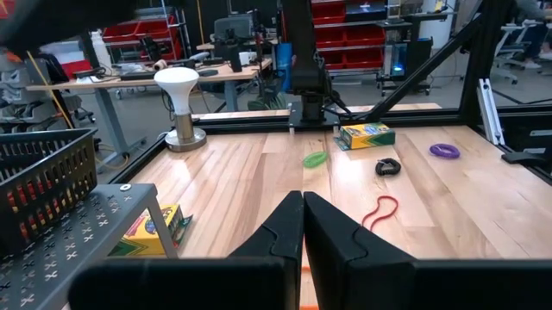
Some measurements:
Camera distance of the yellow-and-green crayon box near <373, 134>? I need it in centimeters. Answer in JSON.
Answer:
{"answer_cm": 58.5}
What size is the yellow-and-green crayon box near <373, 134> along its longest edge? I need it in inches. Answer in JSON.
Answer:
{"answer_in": 4.4}
